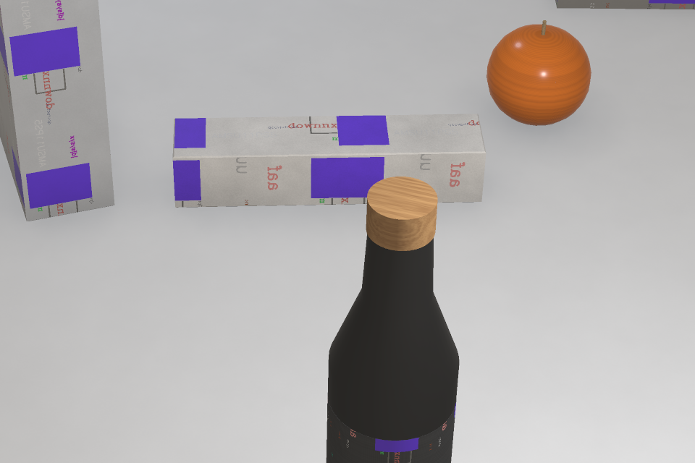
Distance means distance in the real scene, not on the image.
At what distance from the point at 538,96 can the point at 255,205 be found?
7.94 inches

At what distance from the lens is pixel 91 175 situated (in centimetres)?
107.2

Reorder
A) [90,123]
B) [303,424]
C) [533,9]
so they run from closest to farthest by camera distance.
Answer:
[303,424] < [90,123] < [533,9]

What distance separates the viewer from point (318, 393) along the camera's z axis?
96.4 cm

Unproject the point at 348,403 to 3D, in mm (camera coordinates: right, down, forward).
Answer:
(0, 78, 774)

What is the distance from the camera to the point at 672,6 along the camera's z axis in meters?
1.292

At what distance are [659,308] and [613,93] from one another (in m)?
0.228

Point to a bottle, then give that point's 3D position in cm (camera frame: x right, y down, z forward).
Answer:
(394, 341), at (2.1, 4.8, 75.3)

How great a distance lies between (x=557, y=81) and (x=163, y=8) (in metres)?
0.321

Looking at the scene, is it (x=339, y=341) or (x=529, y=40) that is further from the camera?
(x=529, y=40)

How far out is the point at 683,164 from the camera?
3.742 ft

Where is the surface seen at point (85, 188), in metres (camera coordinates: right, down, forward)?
(-0.164, -0.027, 1.077)

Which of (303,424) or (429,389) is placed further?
(303,424)

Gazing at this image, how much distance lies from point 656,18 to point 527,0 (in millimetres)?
98

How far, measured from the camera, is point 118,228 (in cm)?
107.5

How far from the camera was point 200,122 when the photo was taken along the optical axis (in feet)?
3.597

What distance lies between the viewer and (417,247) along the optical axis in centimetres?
72.8

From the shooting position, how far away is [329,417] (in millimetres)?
800
